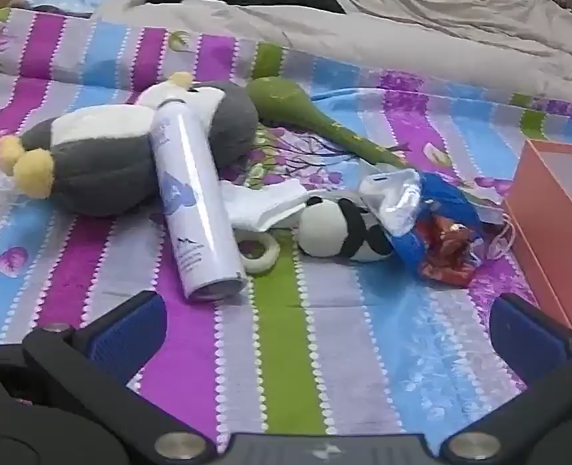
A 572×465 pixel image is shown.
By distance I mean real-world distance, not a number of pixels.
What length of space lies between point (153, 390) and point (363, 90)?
59.7cm

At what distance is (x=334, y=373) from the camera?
1.354 feet

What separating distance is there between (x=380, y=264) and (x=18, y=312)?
0.37 m

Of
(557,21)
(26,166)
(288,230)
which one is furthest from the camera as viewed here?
(557,21)

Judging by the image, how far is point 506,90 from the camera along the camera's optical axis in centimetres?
84.2

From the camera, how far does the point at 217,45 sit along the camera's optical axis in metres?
0.80

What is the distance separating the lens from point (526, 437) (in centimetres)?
6.0

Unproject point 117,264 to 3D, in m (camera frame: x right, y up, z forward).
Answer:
(-0.173, -0.035, 0.493)

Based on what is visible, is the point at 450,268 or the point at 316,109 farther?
the point at 316,109

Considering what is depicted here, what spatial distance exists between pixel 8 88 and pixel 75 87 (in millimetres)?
130

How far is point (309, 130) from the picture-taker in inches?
28.86

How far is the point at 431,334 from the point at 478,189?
287 millimetres

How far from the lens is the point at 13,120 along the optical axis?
702 mm

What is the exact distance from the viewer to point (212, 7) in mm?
870

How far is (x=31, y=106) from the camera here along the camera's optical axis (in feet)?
2.44

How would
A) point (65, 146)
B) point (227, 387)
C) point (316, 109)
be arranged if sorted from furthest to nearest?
point (316, 109), point (65, 146), point (227, 387)

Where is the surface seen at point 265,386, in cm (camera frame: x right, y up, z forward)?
(-1.8, -12.6, 39.6)

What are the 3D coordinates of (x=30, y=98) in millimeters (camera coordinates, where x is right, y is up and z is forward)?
(-447, 218, 760)

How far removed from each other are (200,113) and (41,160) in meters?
0.20

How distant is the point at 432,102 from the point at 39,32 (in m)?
0.72

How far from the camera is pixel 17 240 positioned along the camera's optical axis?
0.51 meters

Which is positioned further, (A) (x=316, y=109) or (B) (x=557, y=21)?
(B) (x=557, y=21)

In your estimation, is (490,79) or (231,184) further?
(490,79)
